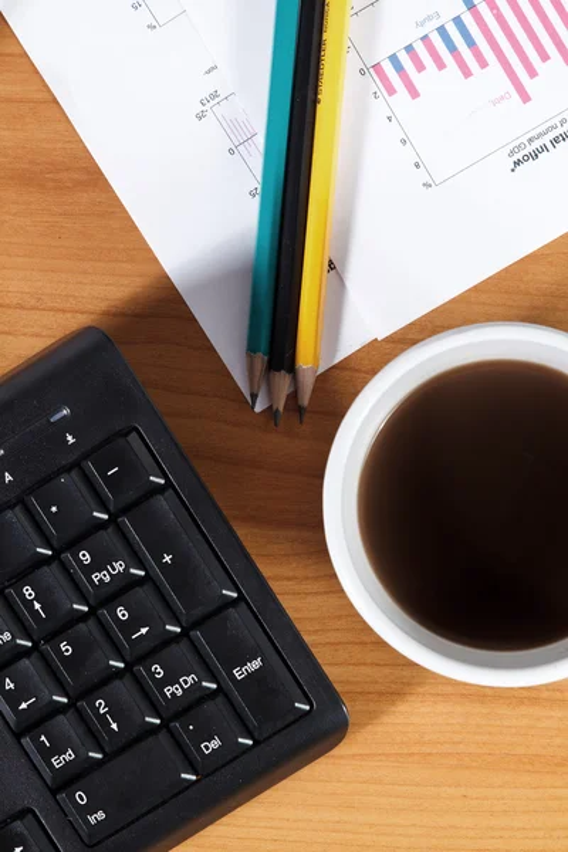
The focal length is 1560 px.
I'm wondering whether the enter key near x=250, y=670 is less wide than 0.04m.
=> yes
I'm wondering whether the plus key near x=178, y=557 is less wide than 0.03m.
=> yes
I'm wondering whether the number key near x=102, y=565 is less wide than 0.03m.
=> yes
